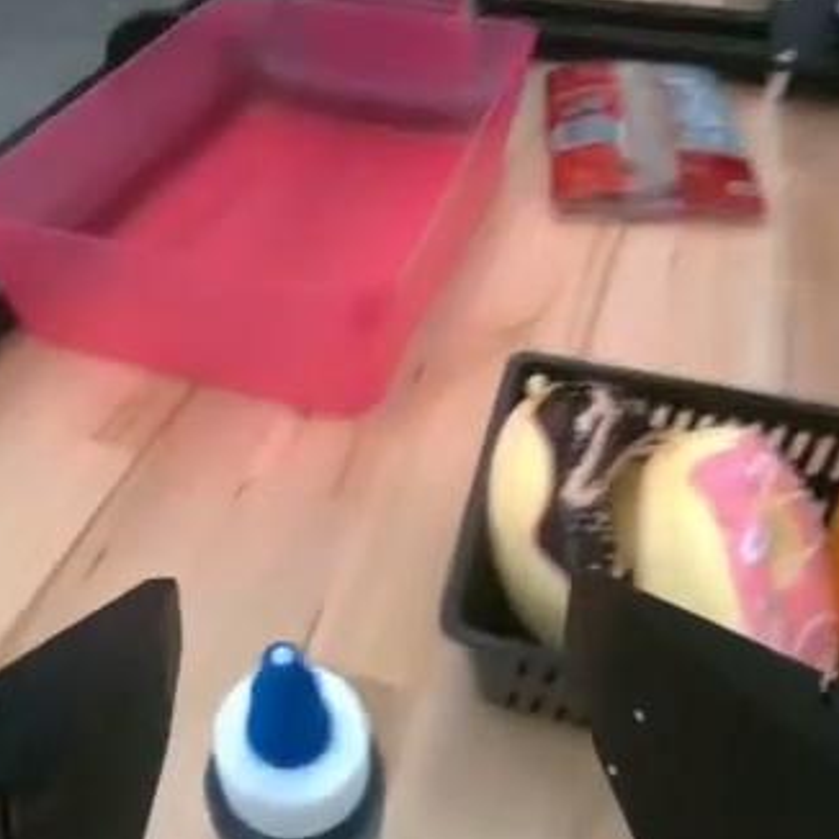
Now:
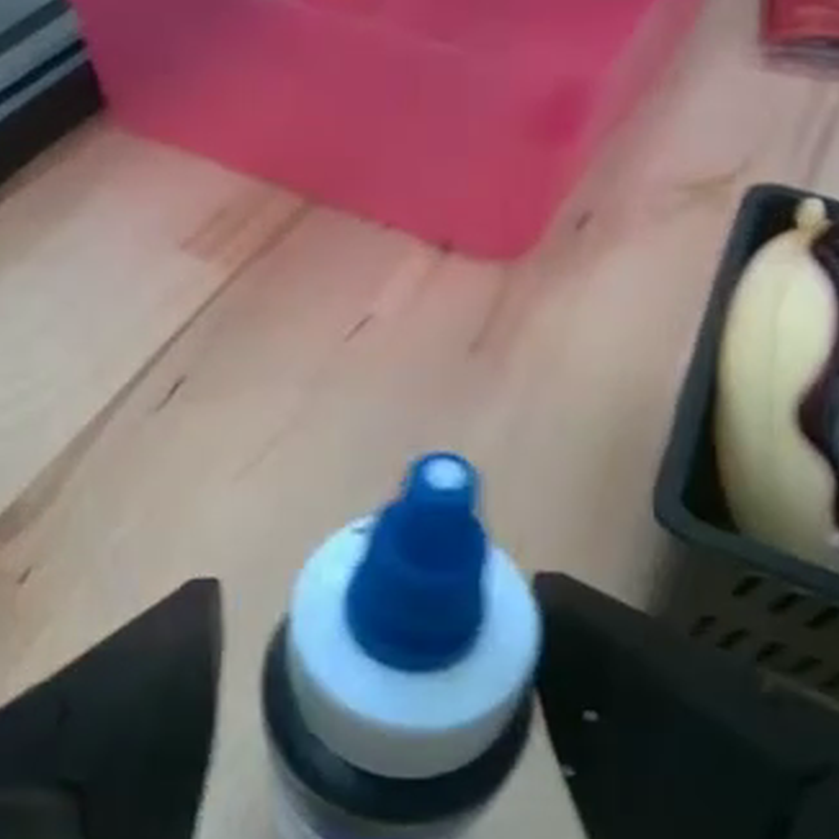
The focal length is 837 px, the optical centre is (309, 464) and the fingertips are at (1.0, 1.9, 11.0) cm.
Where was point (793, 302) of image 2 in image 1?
[524, 457]
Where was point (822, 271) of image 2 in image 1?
[542, 430]
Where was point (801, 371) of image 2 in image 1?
[533, 508]
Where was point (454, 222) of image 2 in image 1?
[306, 396]
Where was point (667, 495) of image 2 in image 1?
[450, 616]
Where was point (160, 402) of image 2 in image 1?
[86, 575]
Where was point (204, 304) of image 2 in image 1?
[116, 485]
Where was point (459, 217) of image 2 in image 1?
[309, 392]
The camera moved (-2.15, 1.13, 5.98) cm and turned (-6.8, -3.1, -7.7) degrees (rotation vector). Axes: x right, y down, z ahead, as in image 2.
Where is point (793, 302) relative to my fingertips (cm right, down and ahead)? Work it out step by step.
In image 1: (524, 457)
Lens distortion: small
Corrected for the turn = (524, 457) rotated by (6.8, 3.1, 7.7) degrees = (580, 389)
Disparity in x = 580 - 793 = -213 px
Pixels from centre = 580 - 309 = 271 px
Depth = (focal length × move right - pixels from centre × move ahead) / disparity = (837 × (-2.15) - 271 × 5.98) / (-213) = (-1799.55 - 1620.58) / (-213) = -3420.13 / (-213) = 16.1 cm
Right of the camera = (x - centre x) × depth / focal length = (793 - 309) × 16.1 / 837 = 9.3 cm
Down from the camera = (y - centre y) × depth / focal length = (302 - 464) × 16.1 / 837 = -3.1 cm
From the fingertips = (right, down, depth) - fingertips = (9.3, -3.1, 16.1) - (1.0, 1.9, 11.0) = (8.3, -5.0, 5.1) cm
Between the fingers? no
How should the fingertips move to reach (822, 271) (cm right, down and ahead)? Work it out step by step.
In image 1: (542, 430)
Lens distortion: small
Corrected for the turn = (542, 430) rotated by (6.8, 3.1, 7.7) degrees = (603, 364)
Disparity in x = 603 - 822 = -219 px
Pixels from centre = 603 - 309 = 294 px
Depth = (focal length × move right - pixels from centre × move ahead) / disparity = (837 × (-2.15) - 294 × 5.98) / (-219) = (-1799.55 - 1758.12) / (-219) = -3557.67 / (-219) = 16.2 cm
Right of the camera = (x - centre x) × depth / focal length = (822 - 309) × 16.2 / 837 = 9.9 cm
Down from the camera = (y - centre y) × depth / focal length = (271 - 464) × 16.2 / 837 = -3.7 cm
From the fingertips = (right, down, depth) - fingertips = (9.9, -3.7, 16.2) - (1.0, 1.9, 11.0) = (8.9, -5.6, 5.2) cm
Between the fingers? no
